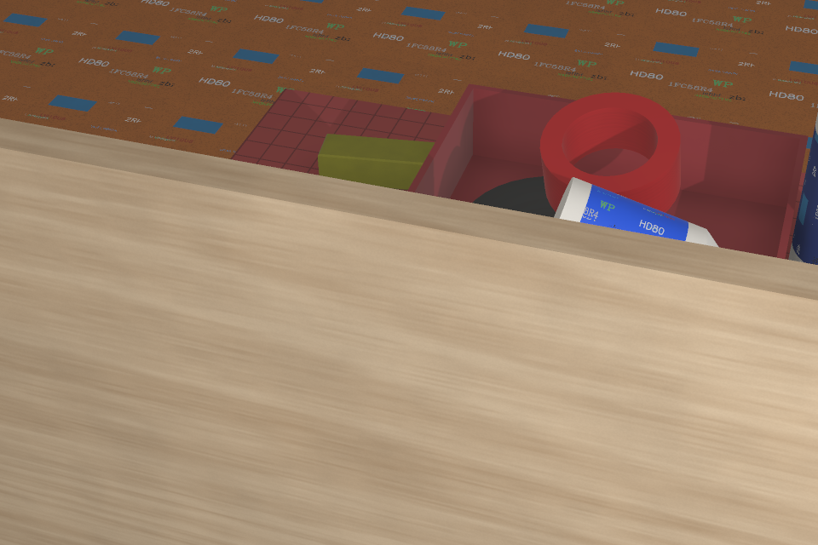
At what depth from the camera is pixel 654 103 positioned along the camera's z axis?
109.0 centimetres

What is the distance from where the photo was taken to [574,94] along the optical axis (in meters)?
3.104

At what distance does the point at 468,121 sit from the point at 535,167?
0.078 metres

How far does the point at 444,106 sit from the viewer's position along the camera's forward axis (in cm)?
307.6

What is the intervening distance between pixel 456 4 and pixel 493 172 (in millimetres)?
2311

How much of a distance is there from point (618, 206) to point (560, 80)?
2202mm

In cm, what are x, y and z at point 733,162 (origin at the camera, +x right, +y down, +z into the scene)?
(28.3, -9.6, 116.7)

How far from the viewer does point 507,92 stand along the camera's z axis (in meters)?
1.200

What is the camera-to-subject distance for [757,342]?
0.485 metres

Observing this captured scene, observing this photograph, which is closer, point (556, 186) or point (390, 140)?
point (556, 186)

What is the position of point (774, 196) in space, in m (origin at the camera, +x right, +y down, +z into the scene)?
(0.321, -0.067, 1.174)

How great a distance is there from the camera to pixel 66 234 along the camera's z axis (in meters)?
0.571

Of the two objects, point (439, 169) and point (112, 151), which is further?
point (439, 169)

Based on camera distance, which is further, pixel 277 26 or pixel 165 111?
pixel 277 26

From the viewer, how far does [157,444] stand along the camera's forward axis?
64.1 cm

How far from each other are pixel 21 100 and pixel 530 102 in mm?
2207

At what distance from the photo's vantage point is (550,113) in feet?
3.928

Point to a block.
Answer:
(372, 159)
